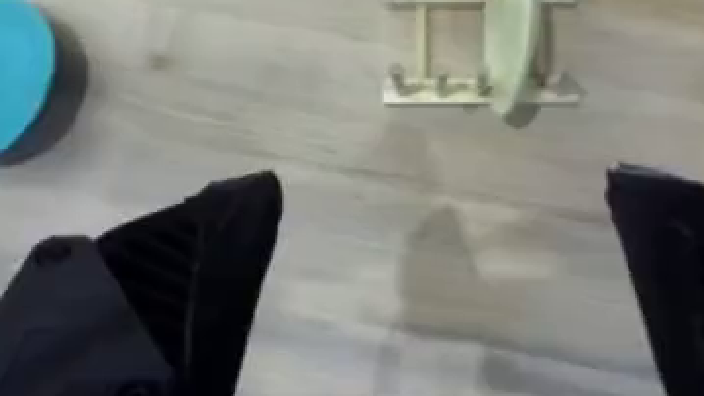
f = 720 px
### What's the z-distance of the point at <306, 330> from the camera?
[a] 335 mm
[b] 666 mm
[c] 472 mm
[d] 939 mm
[c]

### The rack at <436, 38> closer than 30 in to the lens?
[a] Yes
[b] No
[a]

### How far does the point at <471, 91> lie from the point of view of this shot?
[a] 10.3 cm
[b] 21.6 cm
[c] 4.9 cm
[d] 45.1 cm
[d]

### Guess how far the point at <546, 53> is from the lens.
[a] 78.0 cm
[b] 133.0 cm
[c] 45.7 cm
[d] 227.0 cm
[c]

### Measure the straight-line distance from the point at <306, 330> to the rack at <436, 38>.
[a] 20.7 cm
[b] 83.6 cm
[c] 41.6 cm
[a]

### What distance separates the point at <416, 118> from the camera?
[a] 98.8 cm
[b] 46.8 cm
[b]

